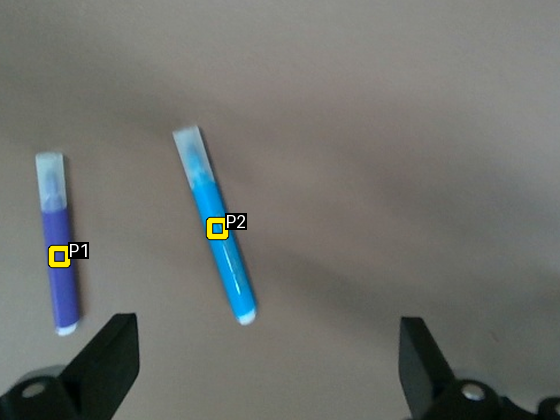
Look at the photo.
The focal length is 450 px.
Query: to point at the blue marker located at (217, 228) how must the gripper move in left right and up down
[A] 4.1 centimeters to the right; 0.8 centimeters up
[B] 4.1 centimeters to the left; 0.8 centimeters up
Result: B
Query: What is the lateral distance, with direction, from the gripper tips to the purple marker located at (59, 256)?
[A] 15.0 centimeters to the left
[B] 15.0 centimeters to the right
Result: A
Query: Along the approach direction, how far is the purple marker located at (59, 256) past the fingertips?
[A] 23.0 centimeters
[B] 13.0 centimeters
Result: B
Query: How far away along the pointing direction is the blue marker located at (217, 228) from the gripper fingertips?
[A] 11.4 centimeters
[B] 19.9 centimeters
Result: A
